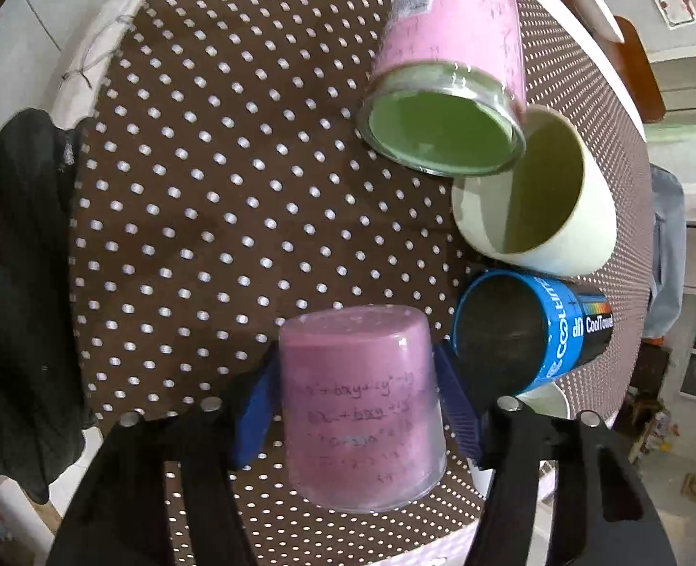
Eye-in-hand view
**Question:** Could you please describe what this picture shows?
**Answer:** A gripper's two jaws are on either side of a pink cup with handwriting on it, above a brown table covering with white dots where other cups and a blue and black cylinder also sit.

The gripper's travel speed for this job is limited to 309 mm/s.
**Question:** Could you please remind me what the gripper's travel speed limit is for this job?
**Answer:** The travel speed limit is 309 mm/s.

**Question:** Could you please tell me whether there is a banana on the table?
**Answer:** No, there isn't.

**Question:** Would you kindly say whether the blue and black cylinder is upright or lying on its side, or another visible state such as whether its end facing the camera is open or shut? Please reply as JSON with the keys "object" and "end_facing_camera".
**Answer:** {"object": "blue and black cylinder", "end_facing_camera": "open"}

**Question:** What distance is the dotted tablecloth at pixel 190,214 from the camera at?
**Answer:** 3.5 in.

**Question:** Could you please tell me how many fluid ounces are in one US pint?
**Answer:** There are 16 US fluid ounces in one US pint.

